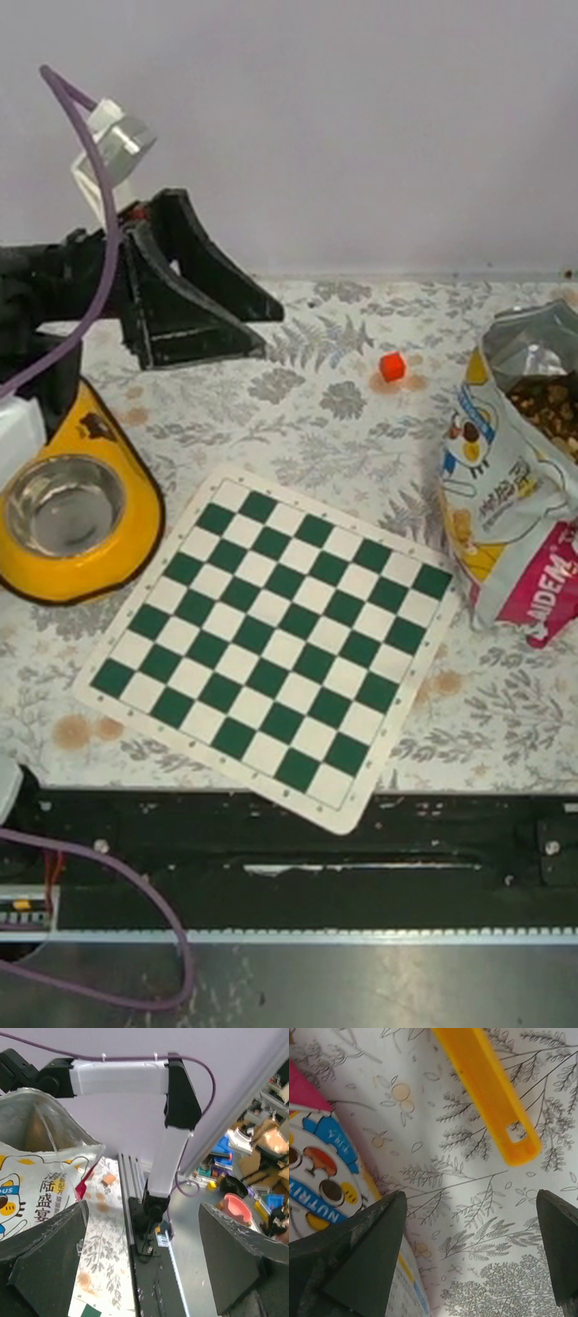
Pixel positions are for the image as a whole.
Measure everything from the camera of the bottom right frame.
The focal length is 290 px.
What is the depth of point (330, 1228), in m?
0.095
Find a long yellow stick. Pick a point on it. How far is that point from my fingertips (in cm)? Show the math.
Where the fingertips would meet: at (471, 1196), depth ≈ 14.9 cm
Long yellow stick: at (480, 1077), depth ≈ 15.7 cm
Ahead = object depth − fingertip depth = 15.7 − 14.9 = 0.8 cm
Right of the fingertips ≈ 0.5 cm
Down from the fingertips ≈ -6.3 cm
Distance = √(ahead² + right² + down²) = √(0.8² + 0.5² + (-6.3)²) = 6.4 cm
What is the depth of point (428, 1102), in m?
0.190
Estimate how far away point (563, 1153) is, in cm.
18.9
